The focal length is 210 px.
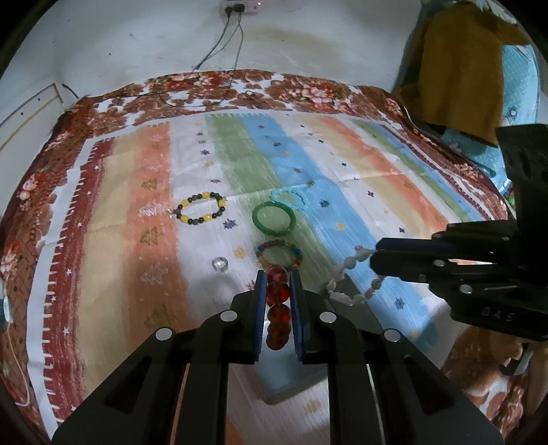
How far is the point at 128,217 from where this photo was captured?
1.015 feet

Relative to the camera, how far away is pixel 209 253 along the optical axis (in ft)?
0.979

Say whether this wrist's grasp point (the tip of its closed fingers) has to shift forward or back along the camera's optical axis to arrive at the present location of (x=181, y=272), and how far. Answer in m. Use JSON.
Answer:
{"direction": "forward", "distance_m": 0.136}

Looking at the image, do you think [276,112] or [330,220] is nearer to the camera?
[330,220]

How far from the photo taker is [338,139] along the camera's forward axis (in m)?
0.642

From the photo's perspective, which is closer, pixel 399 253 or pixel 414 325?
pixel 399 253

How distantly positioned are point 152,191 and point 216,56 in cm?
87.6

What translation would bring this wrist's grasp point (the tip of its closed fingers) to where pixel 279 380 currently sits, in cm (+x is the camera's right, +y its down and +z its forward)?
(0.3, 14.6, 6.8)

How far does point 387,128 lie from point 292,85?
21.35 inches

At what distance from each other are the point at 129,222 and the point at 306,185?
1.184 ft

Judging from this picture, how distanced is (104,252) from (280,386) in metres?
0.324

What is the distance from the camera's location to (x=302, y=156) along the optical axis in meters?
0.524

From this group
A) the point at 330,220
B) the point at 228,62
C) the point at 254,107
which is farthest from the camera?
the point at 228,62

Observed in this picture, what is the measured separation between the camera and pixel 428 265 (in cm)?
10.3

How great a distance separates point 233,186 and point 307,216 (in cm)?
15.5

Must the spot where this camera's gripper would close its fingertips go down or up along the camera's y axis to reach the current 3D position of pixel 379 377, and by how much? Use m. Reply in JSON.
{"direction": "down", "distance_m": 0.018}

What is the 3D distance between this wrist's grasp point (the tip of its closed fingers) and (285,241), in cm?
21.0

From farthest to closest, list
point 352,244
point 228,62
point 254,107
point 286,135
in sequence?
point 228,62 > point 254,107 > point 286,135 > point 352,244

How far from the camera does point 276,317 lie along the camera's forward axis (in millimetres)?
112

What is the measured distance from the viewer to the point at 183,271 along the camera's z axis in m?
0.268

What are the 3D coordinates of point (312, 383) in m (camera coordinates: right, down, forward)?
(0.042, 0.190, 0.201)

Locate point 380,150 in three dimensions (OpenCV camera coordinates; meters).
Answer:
(0.378, -0.279, 0.674)

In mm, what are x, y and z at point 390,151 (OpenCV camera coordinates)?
(439, -289, 695)

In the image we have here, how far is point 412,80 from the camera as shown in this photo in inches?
39.37

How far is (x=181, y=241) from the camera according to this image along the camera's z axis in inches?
11.85

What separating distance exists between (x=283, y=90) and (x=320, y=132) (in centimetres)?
40.2
